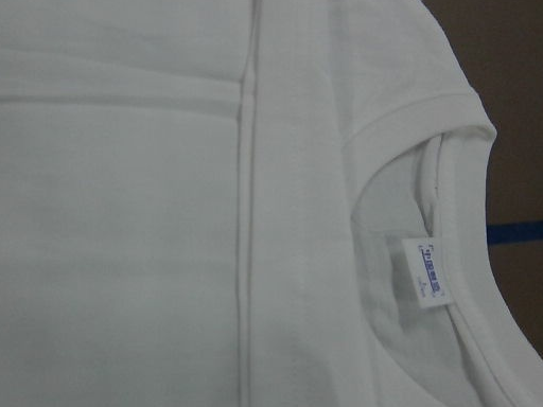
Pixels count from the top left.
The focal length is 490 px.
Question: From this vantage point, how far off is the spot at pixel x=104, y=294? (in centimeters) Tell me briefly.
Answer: About 18.3 cm.

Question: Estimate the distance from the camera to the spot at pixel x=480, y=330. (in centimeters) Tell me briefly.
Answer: About 22.2 cm from the camera.

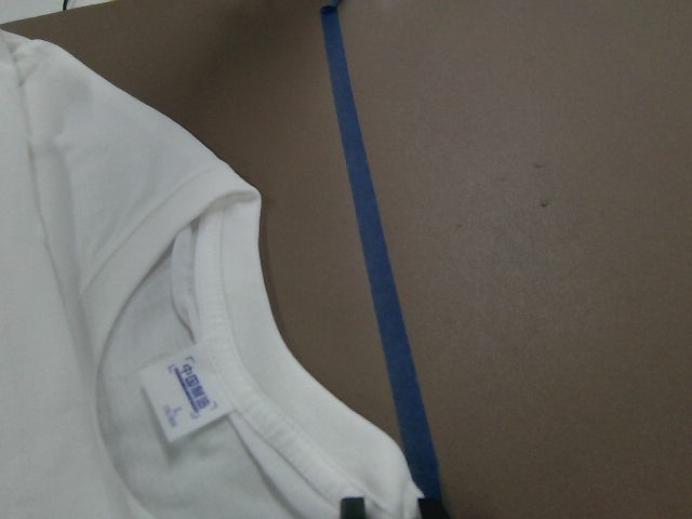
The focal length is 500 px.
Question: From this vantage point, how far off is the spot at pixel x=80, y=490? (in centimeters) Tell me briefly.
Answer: About 17.4 cm.

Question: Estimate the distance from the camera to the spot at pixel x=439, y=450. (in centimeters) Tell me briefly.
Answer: About 16.9 cm from the camera.

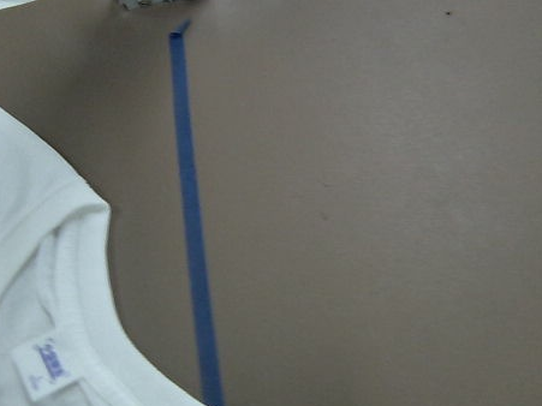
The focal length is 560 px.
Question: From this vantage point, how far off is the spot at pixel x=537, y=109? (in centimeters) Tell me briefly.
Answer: About 32.9 cm.

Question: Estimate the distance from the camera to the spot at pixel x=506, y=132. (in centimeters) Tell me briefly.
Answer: About 32.4 cm from the camera.

